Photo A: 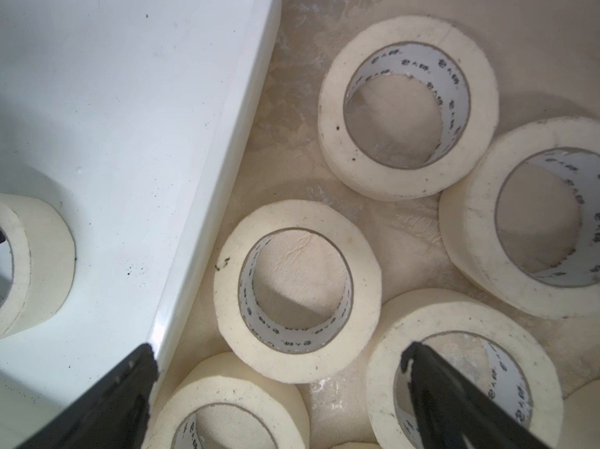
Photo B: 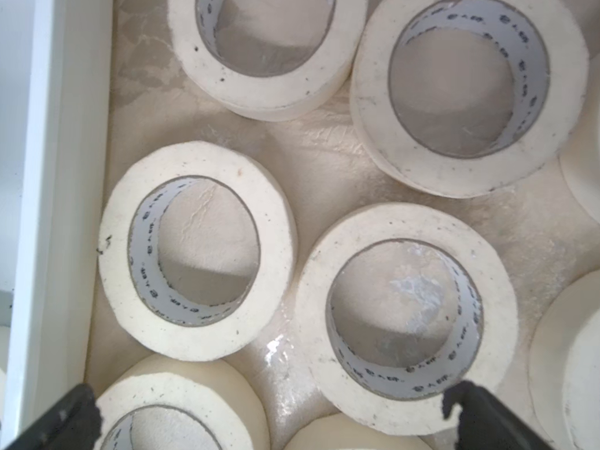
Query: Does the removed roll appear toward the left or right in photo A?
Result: right
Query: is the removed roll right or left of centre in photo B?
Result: left
